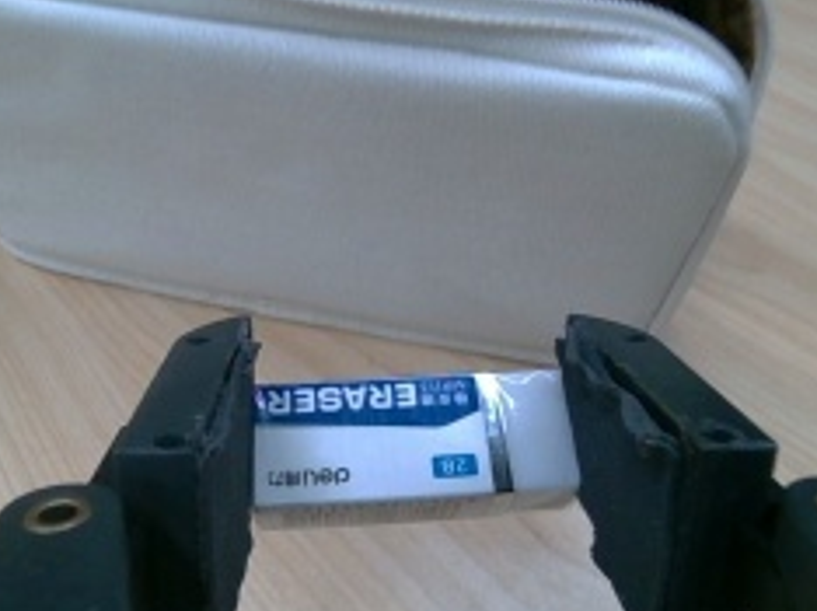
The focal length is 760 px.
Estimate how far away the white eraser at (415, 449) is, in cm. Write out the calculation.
Physical span ≈ 1.6 cm
Edges: (413, 378), (417, 500)
Span in the image = sqrt((417 - 413)^2 + (500 - 378)^2) = 122 px
Distance = focal length * physical span / span in the image = 760 * 1.6 / 122 = 10.0 cm
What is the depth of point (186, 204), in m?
0.198
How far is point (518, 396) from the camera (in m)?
0.101
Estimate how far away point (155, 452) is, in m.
0.069
